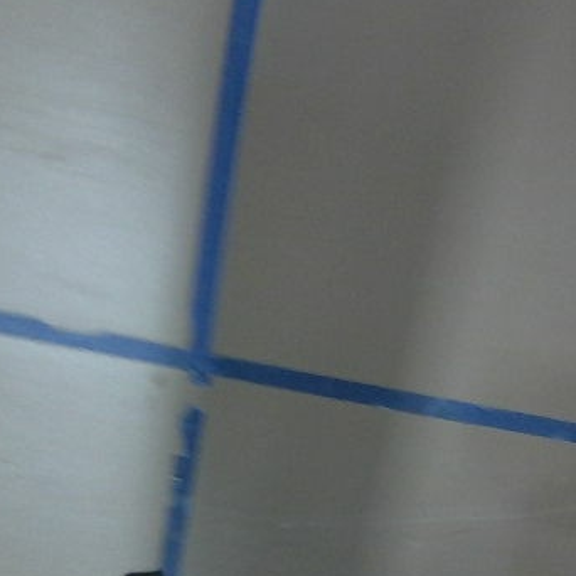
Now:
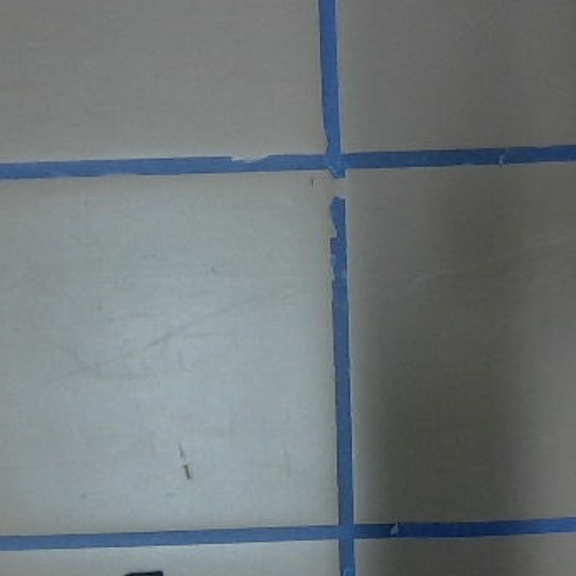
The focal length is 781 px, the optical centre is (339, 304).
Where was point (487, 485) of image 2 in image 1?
out of view
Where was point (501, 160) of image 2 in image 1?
[427, 410]
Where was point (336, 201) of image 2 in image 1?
[192, 412]
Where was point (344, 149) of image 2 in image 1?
[214, 350]
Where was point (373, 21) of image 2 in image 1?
[298, 190]
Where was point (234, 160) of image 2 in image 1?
[57, 330]
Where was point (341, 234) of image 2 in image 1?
[191, 454]
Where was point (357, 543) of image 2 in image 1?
out of view
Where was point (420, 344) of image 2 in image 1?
out of view
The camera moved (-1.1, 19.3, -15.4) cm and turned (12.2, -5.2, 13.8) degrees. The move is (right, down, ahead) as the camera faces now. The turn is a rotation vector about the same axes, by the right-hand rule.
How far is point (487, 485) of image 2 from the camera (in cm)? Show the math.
In image 1: out of view, so can't triangulate
Depth by eye ~ 50.9 cm
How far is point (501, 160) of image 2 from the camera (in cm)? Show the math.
In image 1: (427, 410)
Lens distortion: small
Without the rotation = (427, 410) rotated by (-12.2, 5.2, -13.8) degrees = (551, 554)
Shift in y = 554 - 160 = 394 px
Pixels from centre = 554 - 304 = 250 px
Depth = (focal length * move down - pixels from centre * move ahead) / shift = (781 * 19.3 - 250 * (-15.4)) / 394 = (15073.3 - (-3850)) / 394 = 18923.3 / 394 = 48.0 cm
